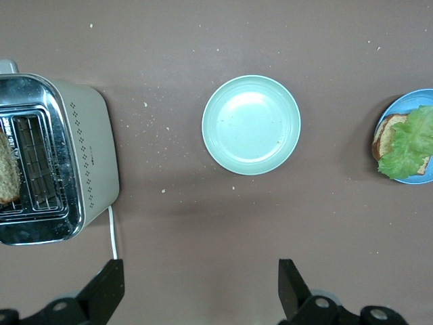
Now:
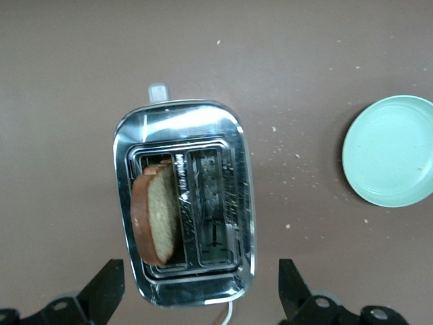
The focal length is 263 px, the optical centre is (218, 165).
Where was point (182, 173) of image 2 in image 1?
[9, 133]
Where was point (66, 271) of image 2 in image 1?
out of view
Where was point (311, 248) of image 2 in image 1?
[186, 211]
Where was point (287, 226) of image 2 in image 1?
[163, 191]
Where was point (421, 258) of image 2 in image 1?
[285, 222]
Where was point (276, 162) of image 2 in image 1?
[149, 133]
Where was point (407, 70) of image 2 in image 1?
[263, 53]
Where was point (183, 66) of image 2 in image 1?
[62, 47]
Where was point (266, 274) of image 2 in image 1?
[148, 233]
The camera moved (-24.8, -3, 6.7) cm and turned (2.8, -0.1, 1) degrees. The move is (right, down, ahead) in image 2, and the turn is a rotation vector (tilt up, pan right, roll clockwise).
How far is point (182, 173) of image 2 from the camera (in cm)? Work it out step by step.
Match in image 1: (9, 133)
Lens distortion: small
With the camera's turn undone = (9, 133) rotated by (-2.8, 0.1, -1) degrees = (10, 150)
Shift in x = 10 - 182 = -172 px
Pixels from centre = 10 - 218 = -208 px
Depth = (focal length × move right - pixels from centre × move ahead) / shift = (263 × (-24.8) - (-208) × 6.7) / (-172) = (-6522.4 - (-1393.6)) / (-172) = -5128.8 / (-172) = 29.8 cm
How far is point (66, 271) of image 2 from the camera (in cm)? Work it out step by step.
Match in image 1: out of view, so can't triangulate
Depth ≈ 50.2 cm
